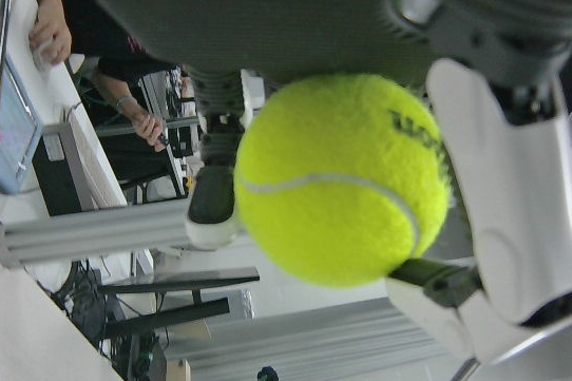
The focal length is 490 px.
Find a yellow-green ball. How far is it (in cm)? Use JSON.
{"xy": [342, 181], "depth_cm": 10.5}
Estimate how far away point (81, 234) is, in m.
0.62
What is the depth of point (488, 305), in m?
0.09
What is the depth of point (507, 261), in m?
0.08
